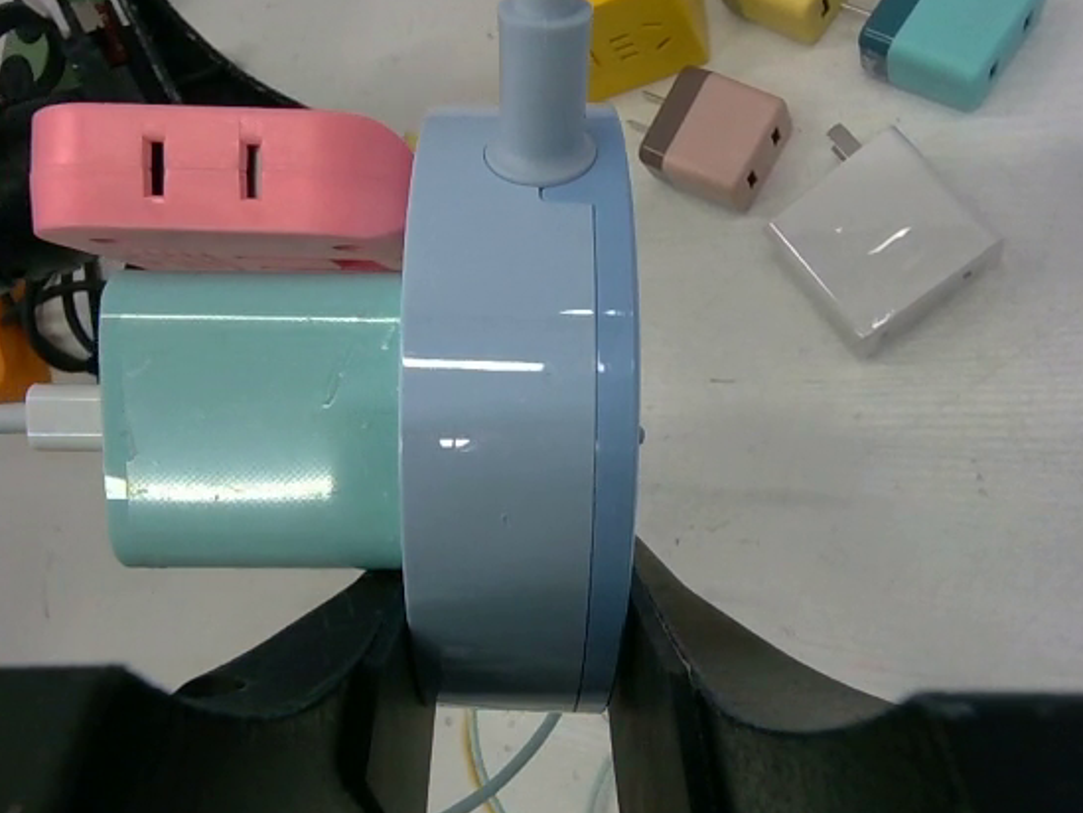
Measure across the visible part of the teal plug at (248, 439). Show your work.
True size ~ 3.9 cm
Opposite edges: (248, 564), (250, 276)
Size in the image = sqrt((250 - 248)**2 + (564 - 276)**2) = 288 px
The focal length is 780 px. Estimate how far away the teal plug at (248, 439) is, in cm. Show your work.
Depth = focal length * true size / size in the image = 780 * 3.9 / 288 = 10.6 cm
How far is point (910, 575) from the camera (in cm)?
26.9
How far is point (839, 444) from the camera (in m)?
0.28
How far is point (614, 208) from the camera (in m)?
0.10
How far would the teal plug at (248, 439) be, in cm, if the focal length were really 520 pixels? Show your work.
Depth = focal length * true size / size in the image = 520 * 3.9 / 288 = 7.0 cm
